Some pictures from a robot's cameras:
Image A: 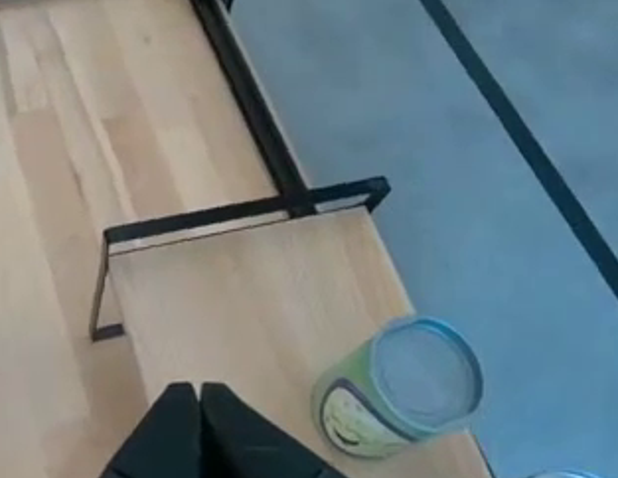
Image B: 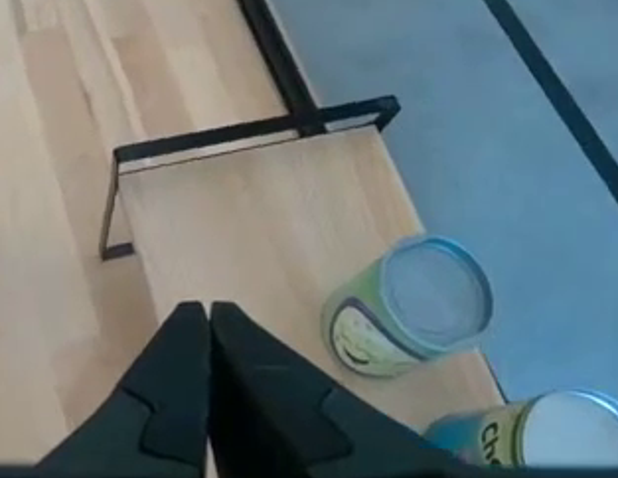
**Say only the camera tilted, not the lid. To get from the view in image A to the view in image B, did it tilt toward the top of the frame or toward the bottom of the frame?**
toward the bottom of the frame

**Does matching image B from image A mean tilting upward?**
no

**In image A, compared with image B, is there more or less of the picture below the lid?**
less

